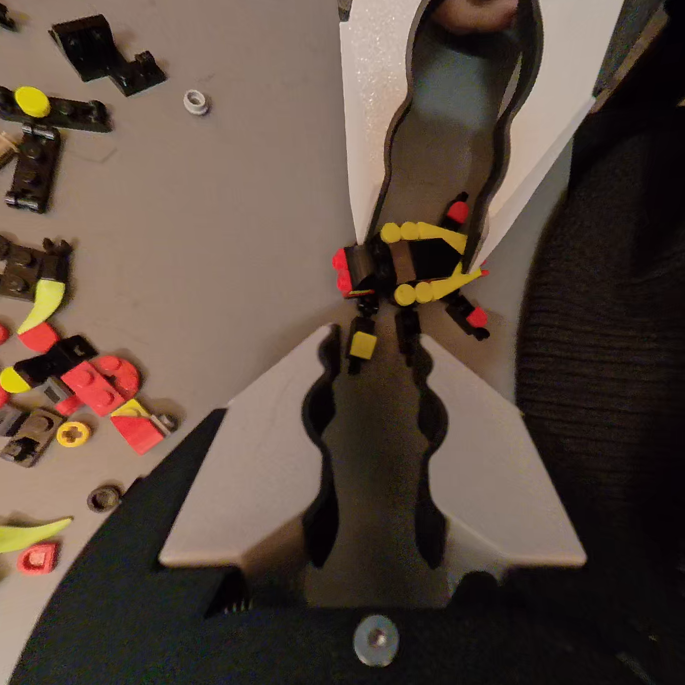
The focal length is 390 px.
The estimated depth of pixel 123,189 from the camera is 14.7 centimeters.
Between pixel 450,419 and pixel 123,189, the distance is 13.3 centimeters.
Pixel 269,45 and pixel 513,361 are 17.0 centimeters apart.
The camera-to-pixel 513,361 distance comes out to 17.8 centimeters.
